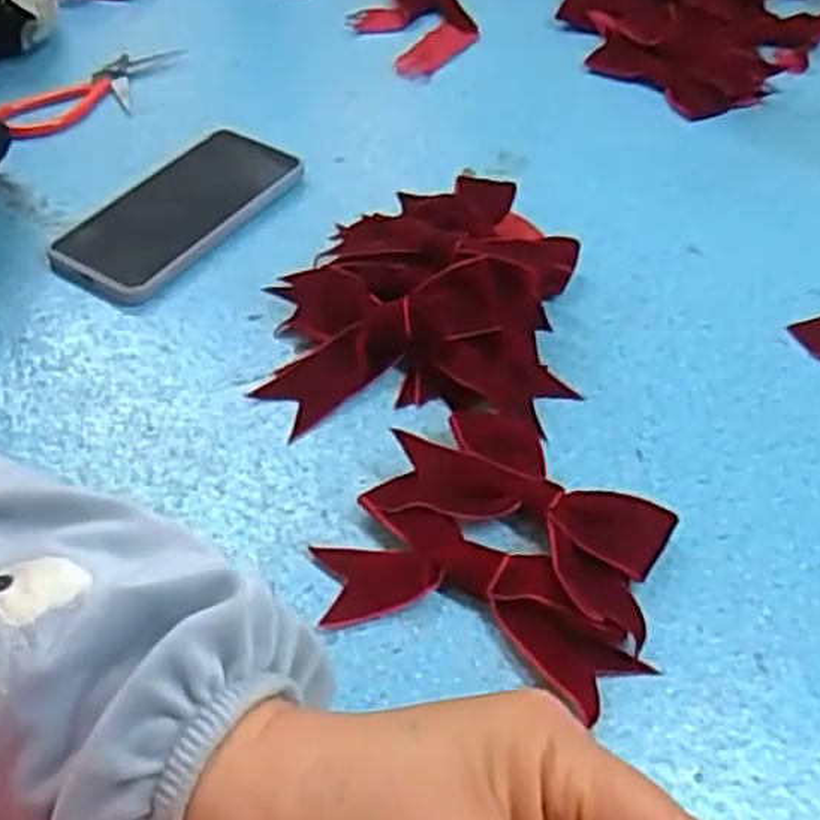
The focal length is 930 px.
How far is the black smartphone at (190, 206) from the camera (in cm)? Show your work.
Edges: (80, 284), (278, 150)
Actual size across the line of sight ≈ 15.3 cm
Size in the image = √((278 - 80)² + (284 - 150)²) = 239 px
Distance = focal length × actual size / size in the image = 930 × 15.3 / 239 = 59.5 cm
